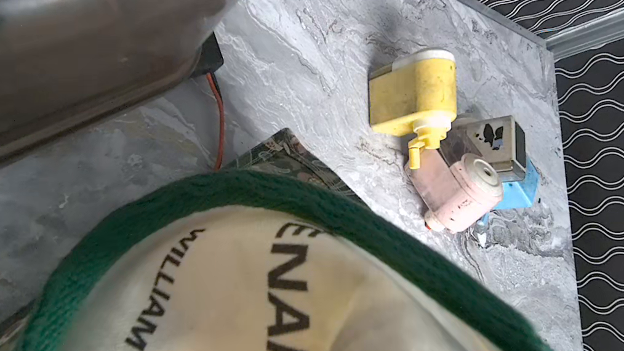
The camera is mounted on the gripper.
1. Could you tell me the width of the yellow sharpener? Use millimetres.
87
